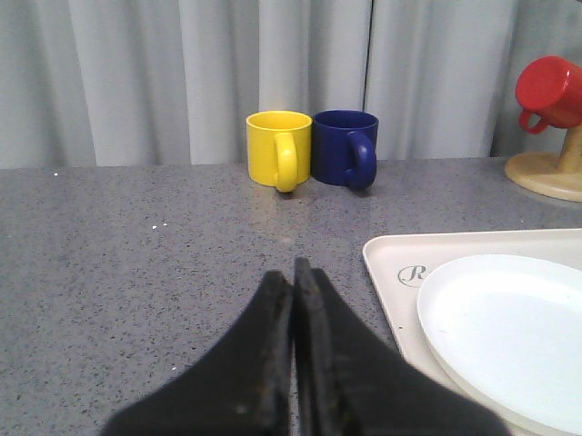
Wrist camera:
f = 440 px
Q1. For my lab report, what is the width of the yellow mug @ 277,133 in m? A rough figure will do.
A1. I'd estimate 0.08 m.

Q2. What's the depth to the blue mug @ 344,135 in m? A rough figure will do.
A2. It's 0.57 m away.

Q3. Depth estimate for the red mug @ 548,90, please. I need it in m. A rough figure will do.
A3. Roughly 0.51 m.

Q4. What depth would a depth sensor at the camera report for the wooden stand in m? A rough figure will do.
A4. Maybe 0.61 m.

